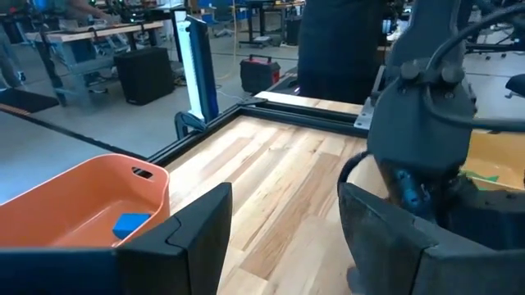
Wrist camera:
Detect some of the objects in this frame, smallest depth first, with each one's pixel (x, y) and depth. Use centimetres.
- blue block: [127, 223]; 33.1 cm
- wooden workbench: [287, 238]; 33.6 cm
- orange plastic bin: [80, 206]; 36.0 cm
- yellow plastic bin: [499, 158]; 43.4 cm
- wooden workbench: [53, 37]; 271.0 cm
- black box: [145, 75]; 320.7 cm
- black box: [257, 76]; 330.1 cm
- black floor mat: [21, 102]; 345.4 cm

